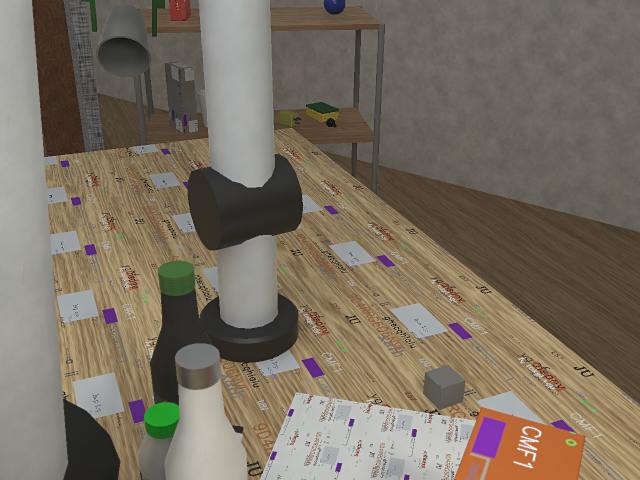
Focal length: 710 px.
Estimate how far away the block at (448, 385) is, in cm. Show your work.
Actual span ≈ 4.9 cm
Endpoints: (424, 393), (465, 380)
Span in pixels = √((465 - 424)² + (393 - 380)²) = 43 px
Distance from the camera = focal length × actual span / span in pixels = 710 × 4.9 / 43 = 80.9 cm
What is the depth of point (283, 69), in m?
3.46
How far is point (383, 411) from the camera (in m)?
0.78
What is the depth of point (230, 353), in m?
0.85
